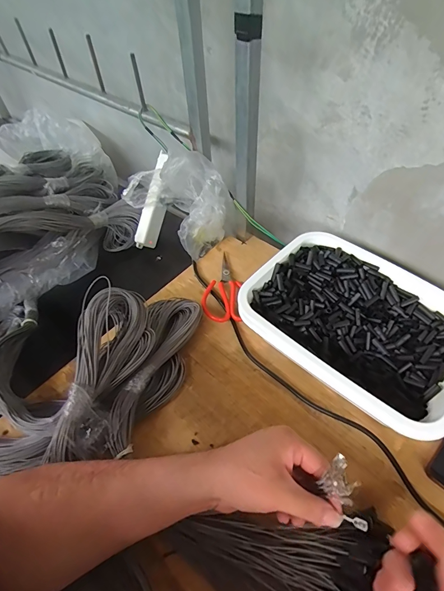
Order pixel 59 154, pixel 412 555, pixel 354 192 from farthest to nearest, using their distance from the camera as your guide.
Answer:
pixel 59 154, pixel 354 192, pixel 412 555

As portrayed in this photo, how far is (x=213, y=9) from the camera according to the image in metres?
0.512

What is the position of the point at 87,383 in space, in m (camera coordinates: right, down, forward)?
(-0.170, 0.111, 0.424)

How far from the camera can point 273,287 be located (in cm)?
50.1

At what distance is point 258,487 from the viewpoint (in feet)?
1.023

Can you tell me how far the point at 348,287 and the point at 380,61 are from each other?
28.9 centimetres

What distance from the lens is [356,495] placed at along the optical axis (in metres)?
0.398

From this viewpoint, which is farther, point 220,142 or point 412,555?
point 220,142

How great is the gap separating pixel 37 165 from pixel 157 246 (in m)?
0.320

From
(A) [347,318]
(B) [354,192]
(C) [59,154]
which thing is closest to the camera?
(A) [347,318]

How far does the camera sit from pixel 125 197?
68.1 cm

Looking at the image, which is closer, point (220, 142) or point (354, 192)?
point (354, 192)

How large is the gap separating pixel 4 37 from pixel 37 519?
124.5cm

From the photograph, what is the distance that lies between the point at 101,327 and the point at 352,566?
383 millimetres

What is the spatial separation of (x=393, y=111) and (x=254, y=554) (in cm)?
55.4

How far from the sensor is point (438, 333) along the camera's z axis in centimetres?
46.0

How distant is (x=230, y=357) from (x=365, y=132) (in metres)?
0.378

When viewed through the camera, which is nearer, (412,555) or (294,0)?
(412,555)

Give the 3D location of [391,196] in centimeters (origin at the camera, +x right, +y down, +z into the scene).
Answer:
(25.3, -14.9, 50.3)

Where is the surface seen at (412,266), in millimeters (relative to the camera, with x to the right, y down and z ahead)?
(310, -48, 548)

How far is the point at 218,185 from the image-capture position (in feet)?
1.937

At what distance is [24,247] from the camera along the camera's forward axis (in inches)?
26.21

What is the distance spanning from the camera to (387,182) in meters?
0.496
